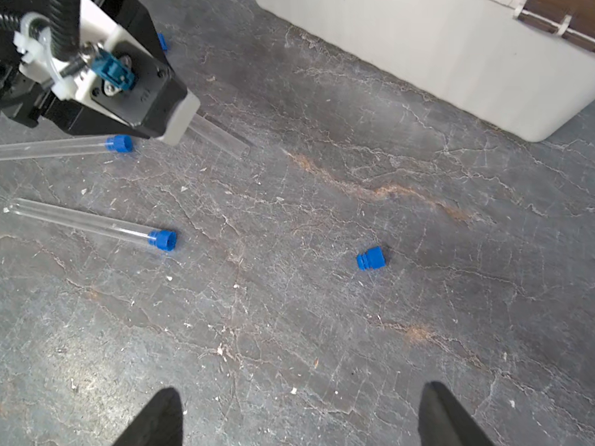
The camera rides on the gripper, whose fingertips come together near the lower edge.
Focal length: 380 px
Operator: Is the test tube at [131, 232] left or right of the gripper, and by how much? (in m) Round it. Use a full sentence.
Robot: Lining my fingers up with the test tube at [131, 232] takes a sideways move of 0.15 metres left.
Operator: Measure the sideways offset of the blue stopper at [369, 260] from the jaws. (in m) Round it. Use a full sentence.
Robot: Lining my fingers up with the blue stopper at [369, 260] takes a sideways move of 0.06 metres right.
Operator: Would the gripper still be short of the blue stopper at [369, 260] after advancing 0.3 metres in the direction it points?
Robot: no
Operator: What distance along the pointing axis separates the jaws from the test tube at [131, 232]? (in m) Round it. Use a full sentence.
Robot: The test tube at [131, 232] lies ahead of the gripper tips, along the gripper axis, by 0.23 metres.
